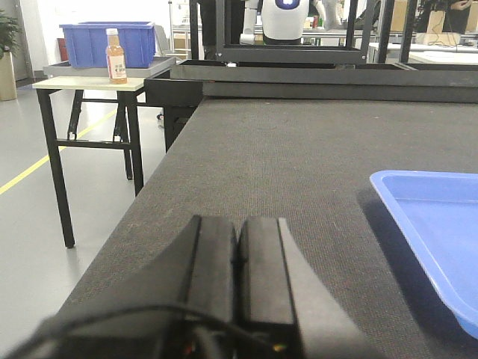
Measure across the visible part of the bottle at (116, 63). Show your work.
Physical span ≈ 17.9 cm
Opposite edges: (113, 29), (118, 83)
Span in pixels = √((118 − 113)² + (83 − 29)²) = 54 px
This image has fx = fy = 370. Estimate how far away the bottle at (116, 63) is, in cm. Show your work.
Distance = focal length × physical span / span in pixels = 370 × 17.9 / 54 = 122.6 cm
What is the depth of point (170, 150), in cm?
64.3
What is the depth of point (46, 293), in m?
1.483
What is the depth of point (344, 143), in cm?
66.6
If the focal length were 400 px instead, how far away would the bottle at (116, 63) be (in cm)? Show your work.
Distance = focal length × physical span / span in pixels = 400 × 17.9 / 54 = 132.6 cm
